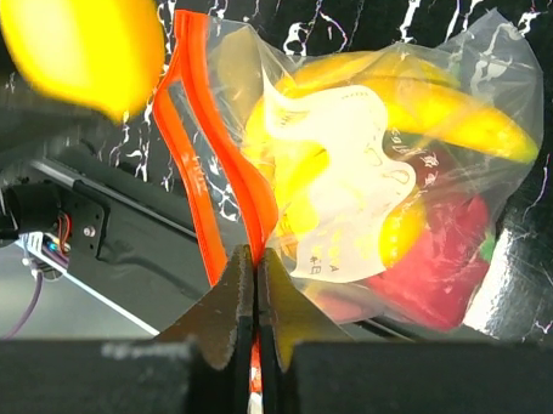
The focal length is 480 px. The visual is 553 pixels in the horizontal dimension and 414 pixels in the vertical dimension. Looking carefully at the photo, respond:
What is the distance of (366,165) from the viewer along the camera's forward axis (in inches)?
9.73

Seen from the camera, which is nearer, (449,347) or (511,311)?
(449,347)

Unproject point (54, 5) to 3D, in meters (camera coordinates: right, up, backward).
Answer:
(-0.086, 0.078, -0.177)

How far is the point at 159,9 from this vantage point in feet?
1.661

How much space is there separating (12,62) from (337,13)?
273 mm

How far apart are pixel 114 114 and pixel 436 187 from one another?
0.553 feet

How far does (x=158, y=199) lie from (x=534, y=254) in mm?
373

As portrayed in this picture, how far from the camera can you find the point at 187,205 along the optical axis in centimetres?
51.6

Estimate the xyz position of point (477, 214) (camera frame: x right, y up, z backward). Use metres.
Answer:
(0.115, -0.004, -0.276)

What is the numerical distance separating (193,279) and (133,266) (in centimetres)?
9.0

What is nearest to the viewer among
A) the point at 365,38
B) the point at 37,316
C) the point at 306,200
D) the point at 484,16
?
the point at 306,200

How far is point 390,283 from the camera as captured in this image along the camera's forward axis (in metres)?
0.266

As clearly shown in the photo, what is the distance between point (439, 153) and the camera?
0.256 metres

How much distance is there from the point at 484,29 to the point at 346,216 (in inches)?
8.43

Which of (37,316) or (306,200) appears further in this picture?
(37,316)

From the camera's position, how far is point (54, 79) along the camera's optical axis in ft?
0.634

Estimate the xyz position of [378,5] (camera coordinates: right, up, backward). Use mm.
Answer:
(86, 171, -399)

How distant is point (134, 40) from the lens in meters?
0.194

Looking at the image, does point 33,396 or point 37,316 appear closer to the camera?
point 33,396

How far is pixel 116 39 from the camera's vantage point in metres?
0.189

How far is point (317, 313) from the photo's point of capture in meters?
0.092

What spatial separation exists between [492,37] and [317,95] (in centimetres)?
19.3

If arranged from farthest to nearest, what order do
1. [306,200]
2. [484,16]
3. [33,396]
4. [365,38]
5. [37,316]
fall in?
[37,316], [365,38], [484,16], [306,200], [33,396]
